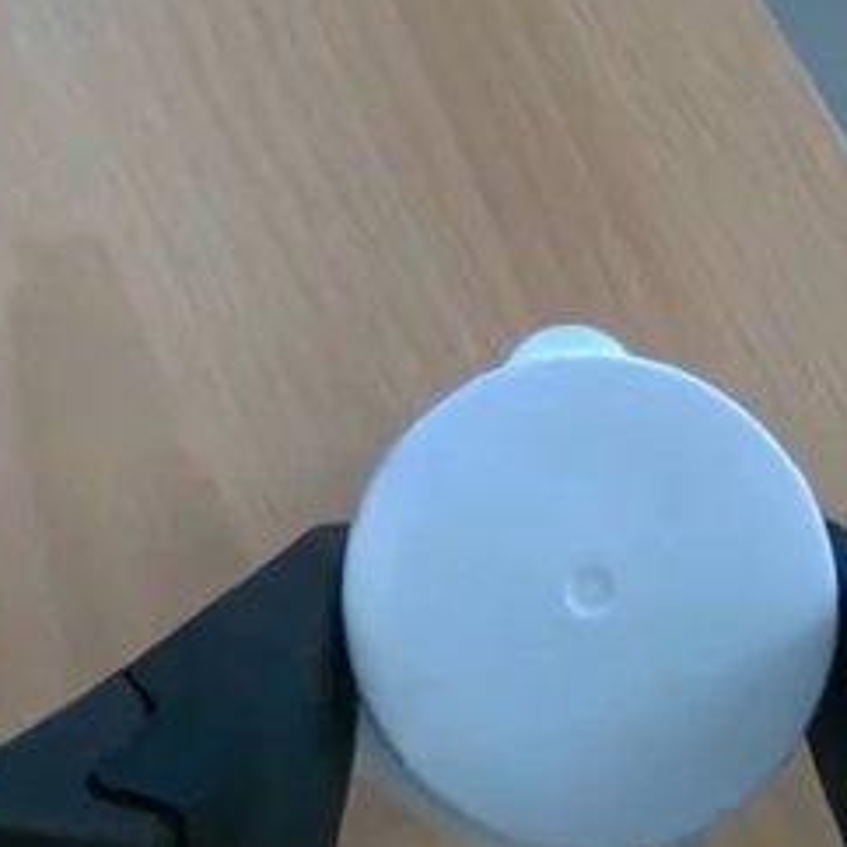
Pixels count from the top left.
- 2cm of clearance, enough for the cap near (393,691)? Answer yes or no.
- no
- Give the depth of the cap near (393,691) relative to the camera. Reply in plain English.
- It's 8.6cm away.
